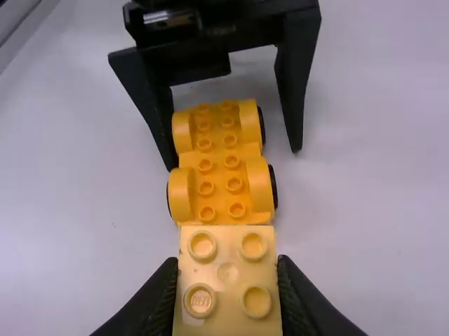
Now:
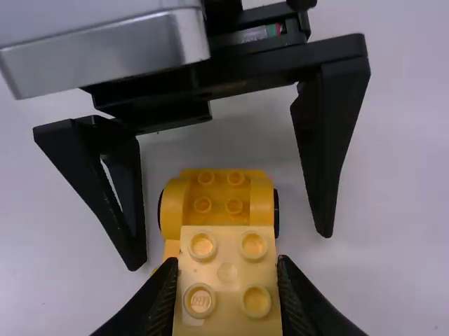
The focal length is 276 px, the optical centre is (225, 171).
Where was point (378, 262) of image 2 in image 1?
[359, 198]
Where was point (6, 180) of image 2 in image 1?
[75, 115]
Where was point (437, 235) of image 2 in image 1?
[418, 184]
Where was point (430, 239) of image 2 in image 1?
[411, 186]
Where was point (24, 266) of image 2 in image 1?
[79, 172]
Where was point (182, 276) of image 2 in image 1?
moved
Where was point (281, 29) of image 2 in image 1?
out of view
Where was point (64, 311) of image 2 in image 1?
[102, 204]
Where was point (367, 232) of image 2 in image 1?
[355, 175]
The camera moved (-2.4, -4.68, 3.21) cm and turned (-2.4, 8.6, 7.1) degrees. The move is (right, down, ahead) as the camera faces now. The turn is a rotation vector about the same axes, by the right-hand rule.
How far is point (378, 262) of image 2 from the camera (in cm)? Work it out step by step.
In image 1: (359, 198)
Lens distortion: small
Without the rotation = (359, 198) rotated by (2.4, -8.6, -7.1) degrees = (312, 172)
Parallax in y = 172 − 262 = -90 px
Pixels from centre = 172 − 171 = 1 px
Depth = (focal length × move down − pixels from centre × move ahead) ÷ parallax = (276 × (-4.68) − 1 × 3.21) ÷ (-90) = (-1291.68 − 3.21) ÷ (-90) = -1294.89 ÷ (-90) = 14.4 cm
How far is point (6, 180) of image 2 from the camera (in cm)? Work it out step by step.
In image 1: (75, 115)
Lens distortion: small
Without the rotation = (75, 115) rotated by (2.4, -8.6, -7.1) degrees = (7, 120)
Parallax in y = 120 − 180 = -60 px
Pixels from centre = 120 − 171 = -51 px
Depth = (focal length × move down − pixels from centre × move ahead) ÷ parallax = (276 × (-4.68) − (-51) × 3.21) ÷ (-60) = (-1291.68 − (-163.71)) ÷ (-60) = -1127.97 ÷ (-60) = 18.8 cm
